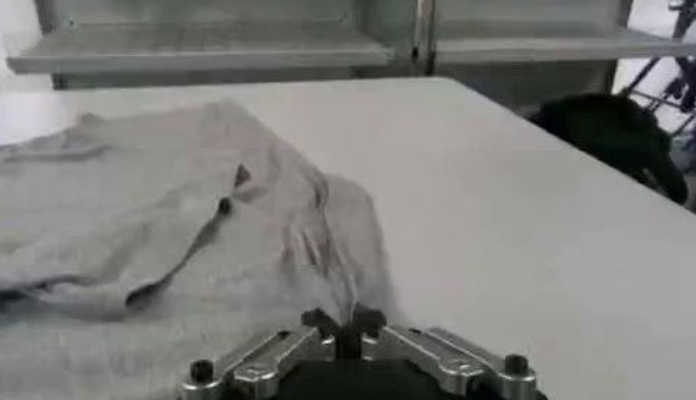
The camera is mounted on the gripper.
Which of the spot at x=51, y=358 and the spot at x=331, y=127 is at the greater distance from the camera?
spot at x=331, y=127
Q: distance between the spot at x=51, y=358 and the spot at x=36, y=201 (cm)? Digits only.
18.7
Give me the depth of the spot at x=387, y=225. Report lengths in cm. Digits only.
34.4
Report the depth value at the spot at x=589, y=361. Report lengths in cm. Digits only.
23.5
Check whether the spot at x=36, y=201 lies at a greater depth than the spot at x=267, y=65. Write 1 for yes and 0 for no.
0
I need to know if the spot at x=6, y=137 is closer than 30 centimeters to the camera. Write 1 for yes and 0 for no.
0
